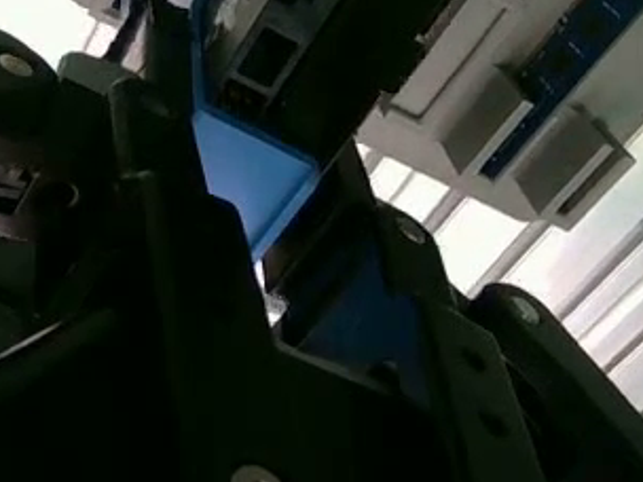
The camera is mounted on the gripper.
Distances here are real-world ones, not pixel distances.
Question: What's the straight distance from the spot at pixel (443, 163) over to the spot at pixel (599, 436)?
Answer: 21.8 cm

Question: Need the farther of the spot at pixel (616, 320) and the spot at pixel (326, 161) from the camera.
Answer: the spot at pixel (616, 320)

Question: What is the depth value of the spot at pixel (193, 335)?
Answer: 7.7 cm

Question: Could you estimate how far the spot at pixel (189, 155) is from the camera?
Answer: 10.6 cm

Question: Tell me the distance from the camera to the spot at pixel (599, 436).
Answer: 11.1 cm

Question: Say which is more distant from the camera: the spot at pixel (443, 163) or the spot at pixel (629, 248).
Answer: the spot at pixel (629, 248)

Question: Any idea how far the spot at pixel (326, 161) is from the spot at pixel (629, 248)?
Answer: 28.1 cm

